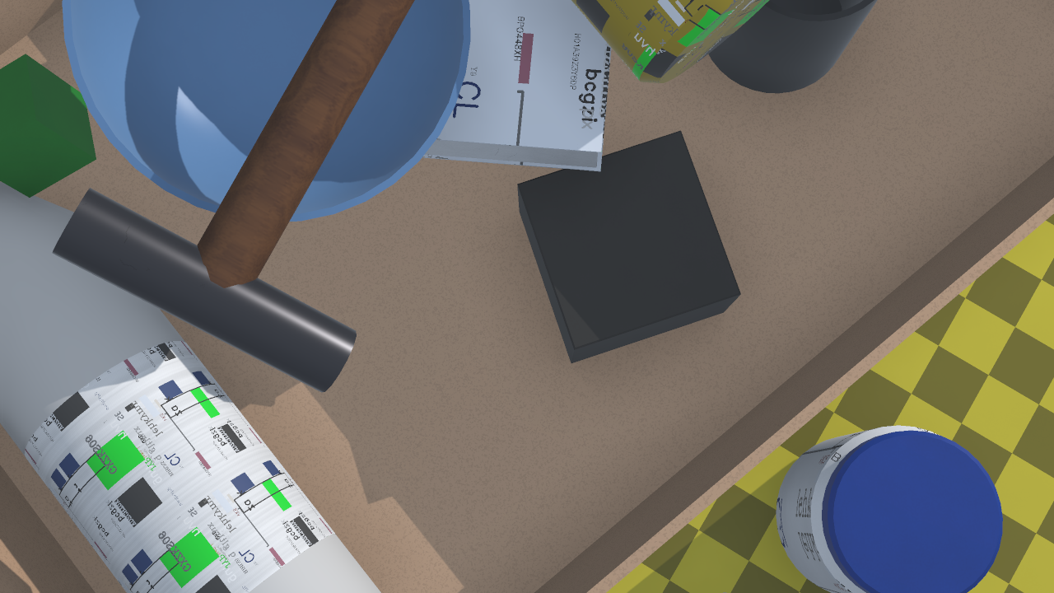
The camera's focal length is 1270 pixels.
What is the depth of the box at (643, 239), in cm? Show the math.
Real size ≈ 8.4 cm
Edges: (541, 275), (712, 216)
Size in pixels = √((712 − 541)² + (275 − 216)²) = 181 px
Depth = focal length × real size ÷ size in pixels = 1270 × 8.4 ÷ 181 = 58.9 cm
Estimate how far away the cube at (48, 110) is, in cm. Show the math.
Real size ≈ 5.3 cm
Edges: (48, 70), (48, 186)
Size in pixels = 186 − 70 = 116 px
Depth = focal length × real size ÷ size in pixels = 1270 × 5.3 ÷ 116 = 58.0 cm
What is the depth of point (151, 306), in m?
0.593
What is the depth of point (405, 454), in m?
0.632
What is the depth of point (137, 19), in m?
0.533
